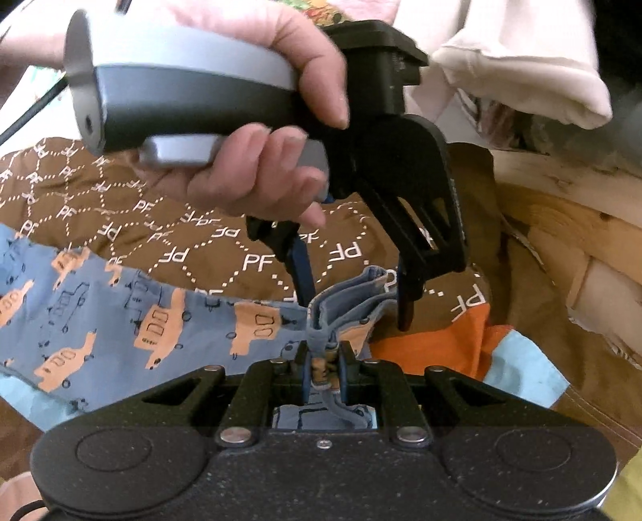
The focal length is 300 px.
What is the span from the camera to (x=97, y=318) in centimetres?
23.3

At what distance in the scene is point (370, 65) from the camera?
10.3cm

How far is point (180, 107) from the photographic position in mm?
62

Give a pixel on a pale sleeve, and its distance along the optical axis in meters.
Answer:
(522, 60), 0.144 meters

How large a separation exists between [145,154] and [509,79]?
25.9 centimetres

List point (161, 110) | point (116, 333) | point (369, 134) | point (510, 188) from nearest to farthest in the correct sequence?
point (161, 110) < point (369, 134) < point (116, 333) < point (510, 188)

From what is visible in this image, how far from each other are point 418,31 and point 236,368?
389mm

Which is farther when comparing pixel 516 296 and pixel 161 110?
pixel 516 296

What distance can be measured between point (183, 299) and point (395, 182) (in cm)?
22.7

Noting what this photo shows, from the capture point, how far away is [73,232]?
321 millimetres

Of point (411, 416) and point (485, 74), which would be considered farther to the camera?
point (485, 74)

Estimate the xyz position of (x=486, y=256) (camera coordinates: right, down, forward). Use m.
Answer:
(0.188, -0.022, 0.314)

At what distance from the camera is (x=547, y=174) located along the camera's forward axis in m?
0.357

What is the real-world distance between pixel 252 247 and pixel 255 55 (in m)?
0.269

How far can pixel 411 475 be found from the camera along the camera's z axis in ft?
0.140

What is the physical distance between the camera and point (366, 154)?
134mm

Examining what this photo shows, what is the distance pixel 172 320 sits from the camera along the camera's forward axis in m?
0.255

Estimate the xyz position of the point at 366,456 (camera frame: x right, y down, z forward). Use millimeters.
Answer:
(8, 34, 48)
